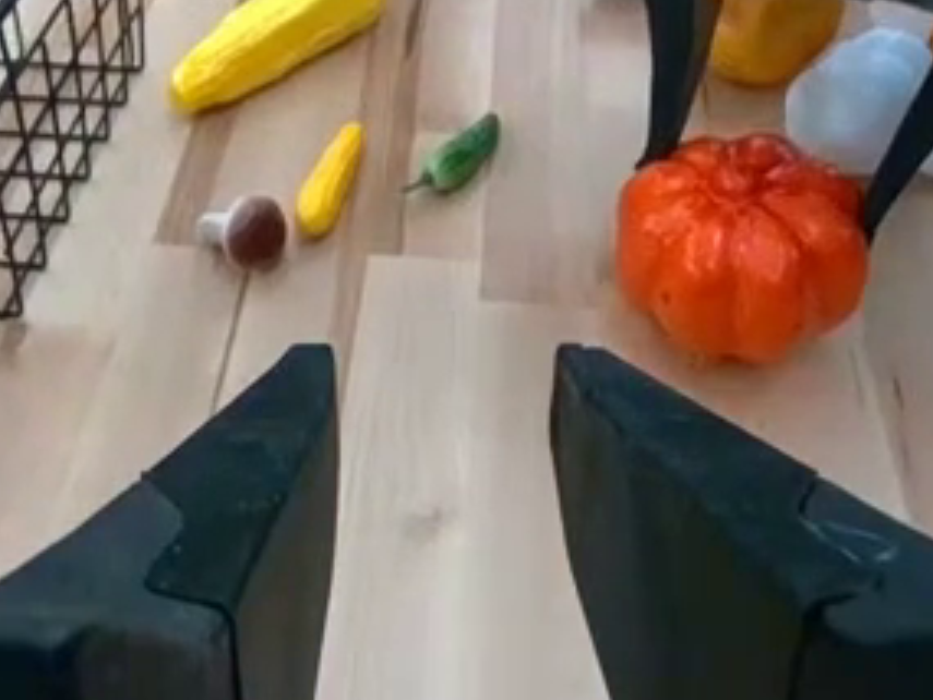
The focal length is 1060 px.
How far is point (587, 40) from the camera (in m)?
0.50
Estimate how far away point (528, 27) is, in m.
0.51
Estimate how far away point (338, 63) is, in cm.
50.0
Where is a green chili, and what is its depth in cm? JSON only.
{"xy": [456, 148], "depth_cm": 43.1}
